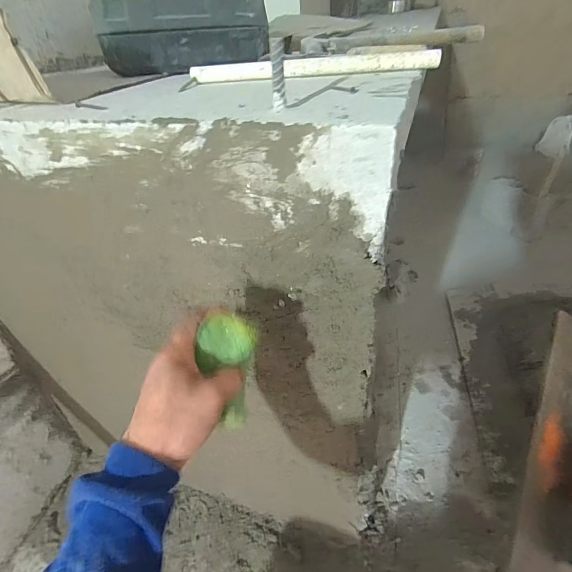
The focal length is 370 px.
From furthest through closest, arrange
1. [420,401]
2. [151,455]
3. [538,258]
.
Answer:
[538,258], [420,401], [151,455]

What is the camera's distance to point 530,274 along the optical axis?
1.479 meters

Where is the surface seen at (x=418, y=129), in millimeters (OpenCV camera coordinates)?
(866, -1023, 2405)

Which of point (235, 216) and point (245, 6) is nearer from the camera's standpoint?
point (235, 216)

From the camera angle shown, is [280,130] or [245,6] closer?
[280,130]

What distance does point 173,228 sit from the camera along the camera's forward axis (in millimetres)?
412

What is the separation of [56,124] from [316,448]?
21.87 inches

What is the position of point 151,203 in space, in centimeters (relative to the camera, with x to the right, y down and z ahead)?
(-14.7, -9.0, 40.3)

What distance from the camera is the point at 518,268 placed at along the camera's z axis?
1.523m

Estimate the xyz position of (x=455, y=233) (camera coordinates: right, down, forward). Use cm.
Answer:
(85.2, -26.4, 184.6)

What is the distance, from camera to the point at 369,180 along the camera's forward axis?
31.2 cm

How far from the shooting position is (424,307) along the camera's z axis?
4.337ft

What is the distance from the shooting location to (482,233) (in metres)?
1.791

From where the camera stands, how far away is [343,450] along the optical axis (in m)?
0.578

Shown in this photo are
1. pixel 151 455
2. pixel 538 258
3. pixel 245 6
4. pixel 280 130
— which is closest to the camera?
pixel 151 455

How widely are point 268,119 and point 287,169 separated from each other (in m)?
0.044

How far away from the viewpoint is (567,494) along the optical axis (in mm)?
435

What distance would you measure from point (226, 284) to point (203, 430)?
0.636 feet

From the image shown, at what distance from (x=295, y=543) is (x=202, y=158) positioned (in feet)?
2.608

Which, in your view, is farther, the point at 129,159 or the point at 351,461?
the point at 351,461

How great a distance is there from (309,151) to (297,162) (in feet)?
0.048

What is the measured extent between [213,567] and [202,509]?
11.6 centimetres

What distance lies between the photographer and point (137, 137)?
1.181 feet
